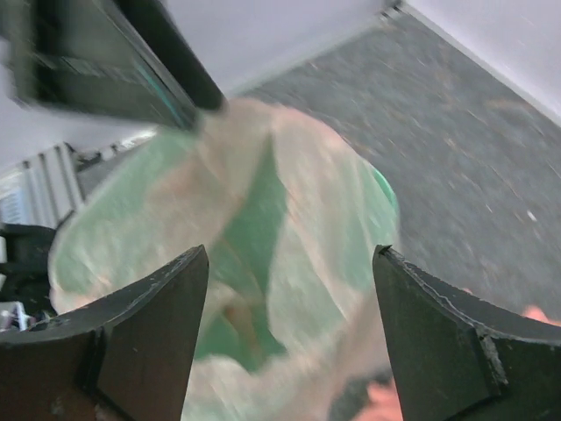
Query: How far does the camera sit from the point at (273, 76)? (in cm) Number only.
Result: 71.1
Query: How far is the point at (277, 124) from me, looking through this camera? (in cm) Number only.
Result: 29.7
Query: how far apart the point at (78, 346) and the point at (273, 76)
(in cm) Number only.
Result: 70.6
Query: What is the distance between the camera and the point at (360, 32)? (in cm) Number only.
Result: 73.6
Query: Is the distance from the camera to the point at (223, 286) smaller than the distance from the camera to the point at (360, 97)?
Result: yes
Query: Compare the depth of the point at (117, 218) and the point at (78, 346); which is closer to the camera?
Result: point at (78, 346)
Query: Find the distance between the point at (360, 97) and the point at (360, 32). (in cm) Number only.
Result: 17.5
